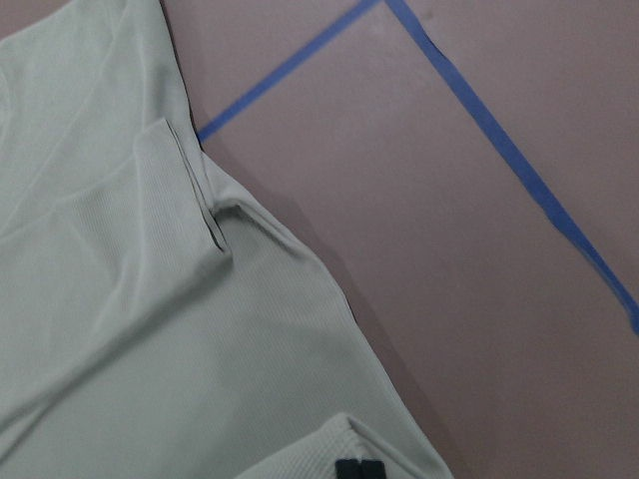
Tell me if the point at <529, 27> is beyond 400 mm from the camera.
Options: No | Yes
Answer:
No
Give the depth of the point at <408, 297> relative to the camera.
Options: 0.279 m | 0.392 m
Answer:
0.279 m
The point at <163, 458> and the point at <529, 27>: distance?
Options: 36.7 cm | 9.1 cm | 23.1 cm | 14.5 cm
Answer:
36.7 cm
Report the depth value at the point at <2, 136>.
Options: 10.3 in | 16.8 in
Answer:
16.8 in
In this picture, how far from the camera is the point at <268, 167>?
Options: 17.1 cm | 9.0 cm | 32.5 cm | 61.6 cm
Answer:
32.5 cm
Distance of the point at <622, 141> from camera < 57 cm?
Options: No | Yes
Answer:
Yes
